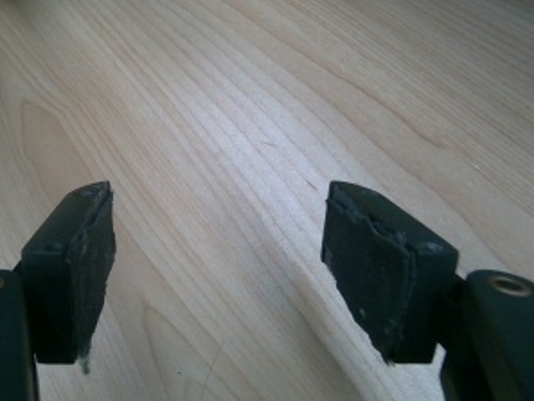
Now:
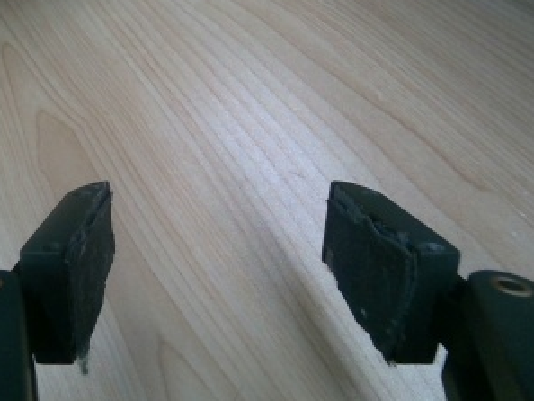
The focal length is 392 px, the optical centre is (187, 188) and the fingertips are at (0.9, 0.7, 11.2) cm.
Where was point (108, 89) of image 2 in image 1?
[89, 77]
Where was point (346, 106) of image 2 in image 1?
[312, 80]
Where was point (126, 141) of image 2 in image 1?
[108, 124]
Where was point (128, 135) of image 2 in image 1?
[109, 118]
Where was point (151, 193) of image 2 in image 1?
[137, 176]
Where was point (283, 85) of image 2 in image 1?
[252, 63]
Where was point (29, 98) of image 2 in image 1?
[13, 90]
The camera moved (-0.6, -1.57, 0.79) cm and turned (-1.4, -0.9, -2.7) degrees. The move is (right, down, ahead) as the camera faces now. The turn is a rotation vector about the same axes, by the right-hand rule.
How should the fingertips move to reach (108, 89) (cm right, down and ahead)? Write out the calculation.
Same point in image 1: (89, 77)
Lens distortion: small
Without the rotation = (89, 77) rotated by (1.4, 0.9, 2.7) degrees = (100, 63)
Parallax in y = 63 - 89 = -26 px
Pixels from centre = 63 - 188 = -125 px
Depth = (focal length * move down - pixels from centre * move ahead) / parallax = (392 * (-1.57) - (-125) * 0.79) / (-26) = (-615.44 - (-98.75)) / (-26) = -516.69 / (-26) = 19.9 cm
Right of the camera = (x - centre x) * depth / focal length = (108 - 187) * 19.9 / 392 = -4.0 cm
Down from the camera = (y - centre y) * depth / focal length = (89 - 188) * 19.9 / 392 = -5.0 cm
Offset = (right, down, depth) - fingertips = (-4.0, -5.0, 19.9) - (0.9, 0.7, 11.2) = (-4.9, -5.7, 8.7) cm
Between the fingers? no
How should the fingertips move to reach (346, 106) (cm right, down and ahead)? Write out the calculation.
Same point in image 1: (312, 80)
Lens distortion: small
Without the rotation = (312, 80) rotated by (1.4, 0.9, 2.7) degrees = (325, 75)
Parallax in y = 75 - 106 = -31 px
Pixels from centre = 75 - 188 = -113 px
Depth = (focal length * move down - pixels from centre * move ahead) / parallax = (392 * (-1.57) - (-113) * 0.79) / (-31) = (-615.44 - (-89.27)) / (-31) = -526.17 / (-31) = 17.0 cm
Right of the camera = (x - centre x) * depth / focal length = (346 - 187) * 17.0 / 392 = 6.9 cm
Down from the camera = (y - centre y) * depth / focal length = (106 - 188) * 17.0 / 392 = -3.6 cm
Offset = (right, down, depth) - fingertips = (6.9, -3.6, 17.0) - (0.9, 0.7, 11.2) = (6.0, -4.3, 5.8) cm
Between the fingers? no
